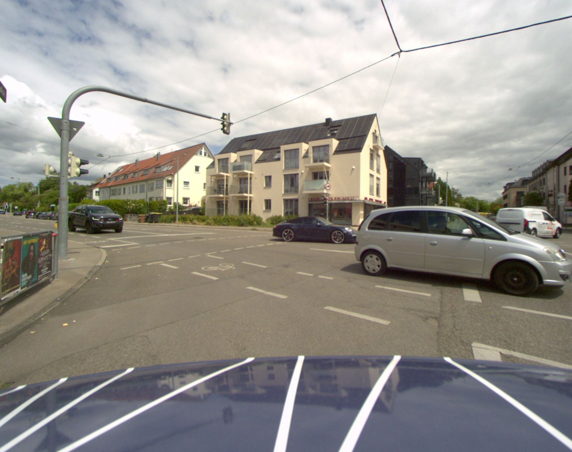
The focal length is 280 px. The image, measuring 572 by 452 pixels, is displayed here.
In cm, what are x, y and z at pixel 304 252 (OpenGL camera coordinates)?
(76, -101, -1116)

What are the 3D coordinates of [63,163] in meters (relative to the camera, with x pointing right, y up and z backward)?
(-6.17, 1.75, -8.24)

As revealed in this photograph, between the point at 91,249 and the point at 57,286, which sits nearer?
the point at 57,286

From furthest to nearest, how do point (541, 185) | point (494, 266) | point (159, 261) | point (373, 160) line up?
point (541, 185)
point (373, 160)
point (159, 261)
point (494, 266)

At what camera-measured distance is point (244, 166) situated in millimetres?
33413

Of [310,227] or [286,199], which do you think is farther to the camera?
[286,199]

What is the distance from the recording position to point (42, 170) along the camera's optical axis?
317 inches

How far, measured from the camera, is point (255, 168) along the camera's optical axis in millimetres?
34258

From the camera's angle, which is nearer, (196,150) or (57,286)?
(57,286)

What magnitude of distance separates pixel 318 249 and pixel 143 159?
69016 mm

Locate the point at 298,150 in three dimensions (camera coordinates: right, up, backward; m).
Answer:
(1.48, 8.77, -32.69)

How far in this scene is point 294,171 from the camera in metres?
31.2

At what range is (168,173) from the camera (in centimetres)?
4917

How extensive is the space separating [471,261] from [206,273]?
6.08 m

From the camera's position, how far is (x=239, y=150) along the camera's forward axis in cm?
3885

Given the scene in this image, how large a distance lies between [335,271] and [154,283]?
4231 mm

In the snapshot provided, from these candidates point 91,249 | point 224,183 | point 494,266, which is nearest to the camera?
point 494,266

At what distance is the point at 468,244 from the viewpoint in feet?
16.9

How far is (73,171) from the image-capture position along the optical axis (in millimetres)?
8391

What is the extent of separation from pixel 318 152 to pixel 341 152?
8.88 feet

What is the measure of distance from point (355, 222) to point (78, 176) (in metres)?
7.82

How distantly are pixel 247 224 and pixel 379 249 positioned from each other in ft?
77.5

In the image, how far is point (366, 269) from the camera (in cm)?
650
